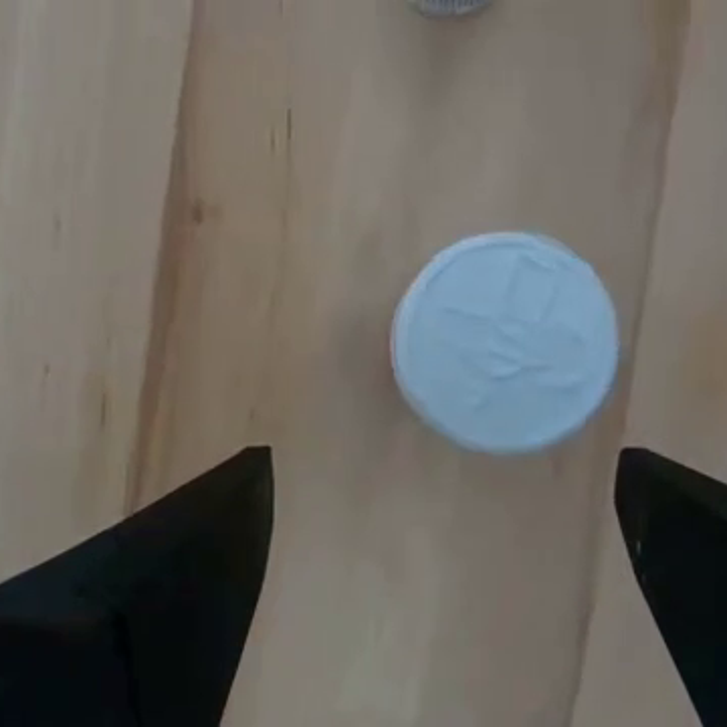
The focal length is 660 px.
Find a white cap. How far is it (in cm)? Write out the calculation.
Pixel: (505, 342)
Endpoints: (392, 343), (618, 343)
Size in pixels = 618 - 392 = 226 px
Real size ≈ 4.0 cm
Distance from the camera = focal length * real size / size in pixels = 660 * 4.0 / 226 = 11.7 cm
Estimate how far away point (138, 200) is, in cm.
18.6
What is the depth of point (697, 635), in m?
0.084
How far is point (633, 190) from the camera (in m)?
0.192
